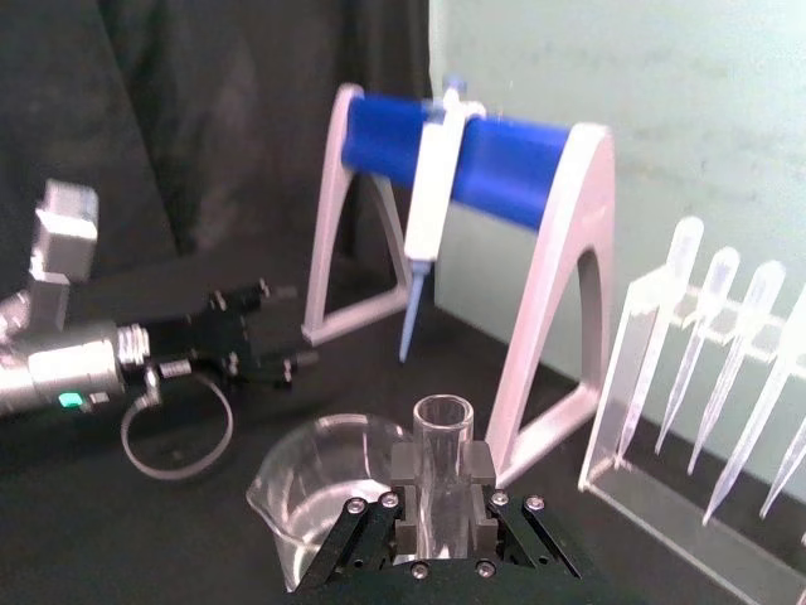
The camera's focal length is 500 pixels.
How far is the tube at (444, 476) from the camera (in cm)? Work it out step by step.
Physical span: about 1.5 cm
Edge pixels: (417, 476), (469, 476)
Span in pixels = 469 - 417 = 52 px
Distance from the camera = focal length * physical span / span in pixels = 500 * 1.5 / 52 = 14.4 cm
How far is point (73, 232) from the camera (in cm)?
27.4
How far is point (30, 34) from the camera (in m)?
0.568
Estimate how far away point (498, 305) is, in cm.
99.2
